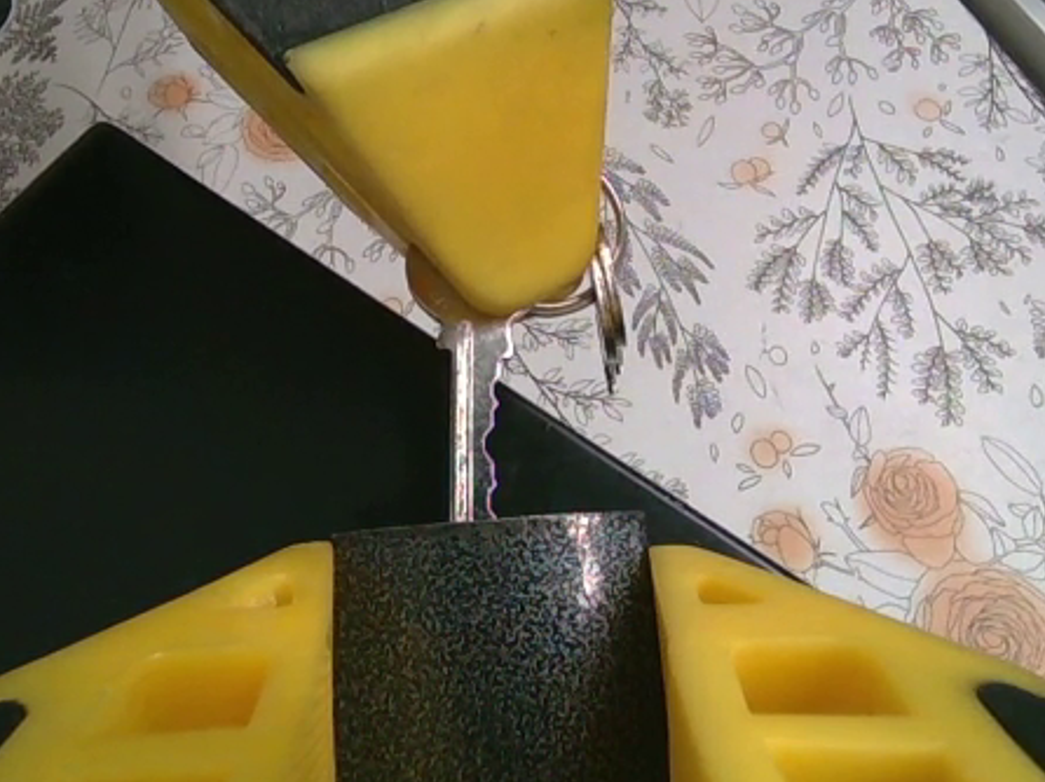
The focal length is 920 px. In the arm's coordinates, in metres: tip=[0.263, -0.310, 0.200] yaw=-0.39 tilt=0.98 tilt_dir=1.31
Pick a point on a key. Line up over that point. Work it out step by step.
Key: pixel (481, 340)
Where the gripper would land: (498, 592)
Offset right in the image: about 0.000 m
Offset up in the image: about 0.027 m
Image right, in the arm's axes = (cos(yaw), sin(yaw)) = (cos(-0.39), sin(-0.39)) = (0.925, -0.380)
Image up, in the arm's axes = (-sin(yaw), cos(yaw)) = (0.380, 0.925)
Move = offset right * image right + offset up * image up = 0.000 * (0.925, -0.380) + 0.027 * (0.380, 0.925) = (0.010, 0.025) m
Goal = tip + move = (0.263, -0.310) + (0.010, 0.025) = (0.273, -0.285) m
Distance to move = sqrt(0.010^2 + 0.025^2) = 0.027 m
Lined up before moving (within 0.02 m)? 0.027 >= 0.02, so no
